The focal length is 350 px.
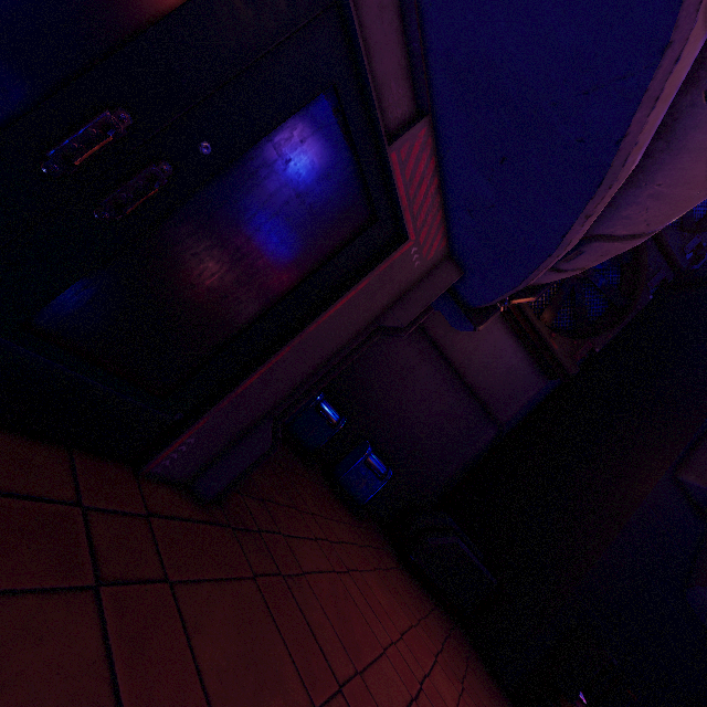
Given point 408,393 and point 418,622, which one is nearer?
point 418,622

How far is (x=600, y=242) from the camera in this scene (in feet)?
8.43

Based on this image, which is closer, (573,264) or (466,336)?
(573,264)

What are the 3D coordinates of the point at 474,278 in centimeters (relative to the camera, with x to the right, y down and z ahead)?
(106, -65, 310)

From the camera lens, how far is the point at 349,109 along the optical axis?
76.0 inches

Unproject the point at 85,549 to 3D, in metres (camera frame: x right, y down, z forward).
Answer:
(-1.29, 0.94, 1.70)

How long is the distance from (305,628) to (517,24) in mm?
3877

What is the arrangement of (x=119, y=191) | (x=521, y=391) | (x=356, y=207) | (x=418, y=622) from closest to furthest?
(x=119, y=191), (x=356, y=207), (x=418, y=622), (x=521, y=391)

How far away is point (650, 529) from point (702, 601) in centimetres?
136

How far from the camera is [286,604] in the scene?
2779mm

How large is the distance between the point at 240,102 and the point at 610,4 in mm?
1447

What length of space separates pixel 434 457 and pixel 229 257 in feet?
27.5

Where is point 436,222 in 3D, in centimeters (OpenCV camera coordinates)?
(66, -103, 278)

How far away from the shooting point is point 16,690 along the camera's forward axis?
1.13 m

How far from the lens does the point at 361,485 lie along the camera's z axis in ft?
25.3

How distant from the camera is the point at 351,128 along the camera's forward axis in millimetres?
2000

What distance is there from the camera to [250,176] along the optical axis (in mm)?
1857

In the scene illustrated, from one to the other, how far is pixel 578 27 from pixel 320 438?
7024mm

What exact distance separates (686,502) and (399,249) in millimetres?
9884

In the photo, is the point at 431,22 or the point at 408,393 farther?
the point at 408,393

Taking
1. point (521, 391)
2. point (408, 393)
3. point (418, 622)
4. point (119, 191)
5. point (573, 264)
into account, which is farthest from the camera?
point (521, 391)

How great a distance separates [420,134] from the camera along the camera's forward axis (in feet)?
7.23

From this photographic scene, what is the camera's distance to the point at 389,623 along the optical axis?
4352 millimetres
